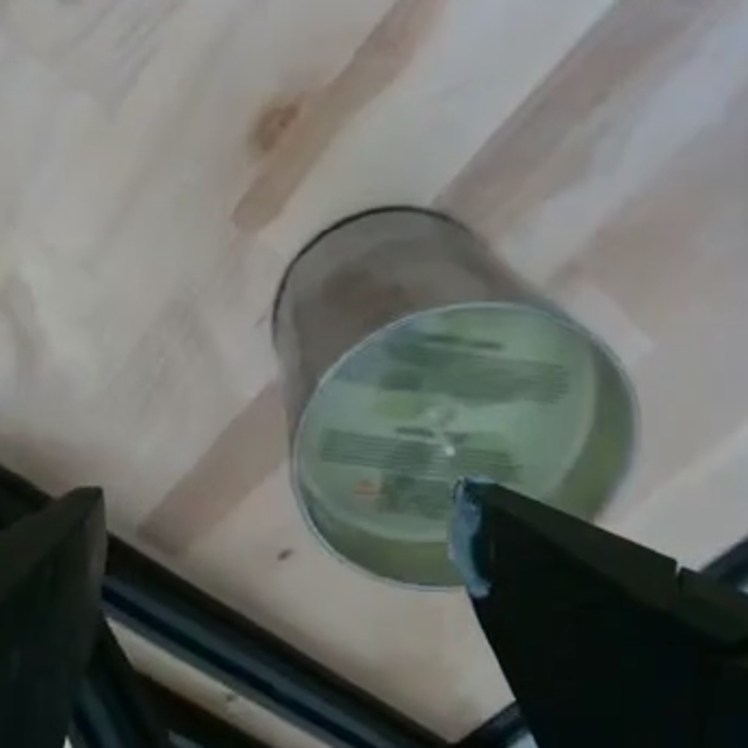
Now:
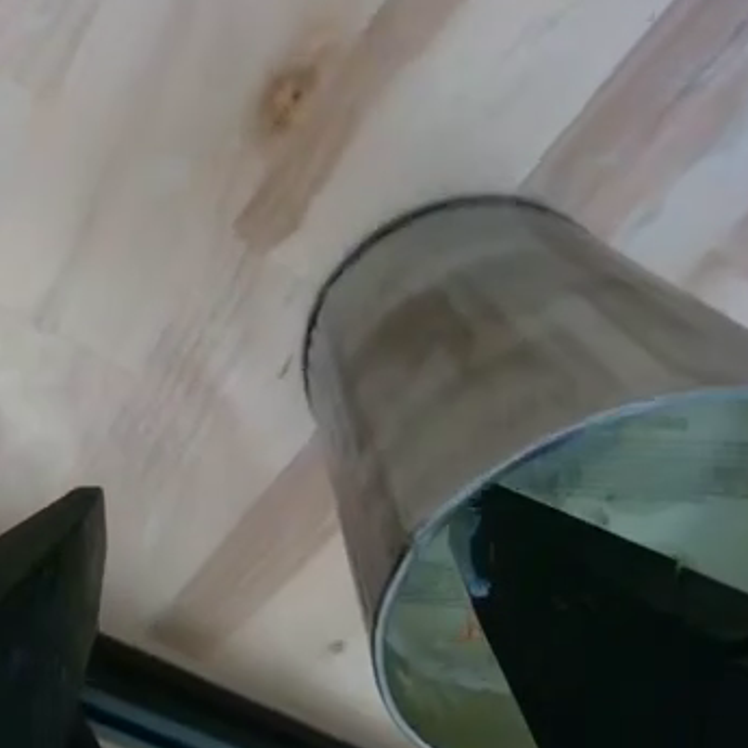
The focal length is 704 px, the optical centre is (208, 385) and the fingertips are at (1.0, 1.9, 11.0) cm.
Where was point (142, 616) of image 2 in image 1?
[134, 518]
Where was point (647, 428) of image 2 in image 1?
[475, 347]
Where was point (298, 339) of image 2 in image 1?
[271, 299]
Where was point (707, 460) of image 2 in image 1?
[515, 374]
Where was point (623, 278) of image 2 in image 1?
[487, 269]
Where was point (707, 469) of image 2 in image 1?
[515, 380]
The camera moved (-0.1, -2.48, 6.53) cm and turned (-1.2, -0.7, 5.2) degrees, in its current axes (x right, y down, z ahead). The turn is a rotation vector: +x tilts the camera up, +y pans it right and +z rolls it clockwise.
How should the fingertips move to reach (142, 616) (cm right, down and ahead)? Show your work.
Same point in image 1: (134, 518)
Lens distortion: small
Without the rotation = (134, 518) rotated by (1.2, 0.7, -5.2) degrees = (155, 508)
Parallax in y = 508 − 616 = -108 px
Pixels from centre = 508 − 385 = 123 px
Depth = (focal length × move down − pixels from centre × move ahead) / parallax = (704 × (-2.48) − 123 × 6.53) / (-108) = (-1745.92 − 803.19) / (-108) = -2549.11 / (-108) = 23.6 cm
Right of the camera = (x − centre x) × depth / focal length = (142 − 208) × 23.6 / 704 = -2.2 cm
Down from the camera = (y − centre y) × depth / focal length = (616 − 385) × 23.6 / 704 = 7.7 cm
Offset = (right, down, depth) − fingertips = (-2.2, 7.7, 23.6) − (1.0, 1.9, 11.0) = (-3.2, 5.8, 12.6) cm
Between the fingers? no
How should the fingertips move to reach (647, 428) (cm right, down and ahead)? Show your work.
Same point in image 1: (475, 347)
Lens distortion: small
Without the rotation = (475, 347) rotated by (1.2, 0.7, -5.2) degrees = (480, 307)
Parallax in x = 480 − 647 = -167 px
Pixels from centre = 480 − 208 = 272 px
Depth = (focal length × move right − pixels from centre × move ahead) / parallax = (704 × (-0.1) − 272 × 6.53) / (-167) = (-70.4 − 1776.16) / (-167) = -1846.56 / (-167) = 11.1 cm
Right of the camera = (x − centre x) × depth / focal length = (647 − 208) × 11.1 / 704 = 6.9 cm
Down from the camera = (y − centre y) × depth / focal length = (428 − 385) × 11.1 / 704 = 0.7 cm
Offset = (right, down, depth) − fingertips = (6.9, 0.7, 11.1) − (1.0, 1.9, 11.0) = (5.9, -1.2, 0.1) cm
Between the fingers? no
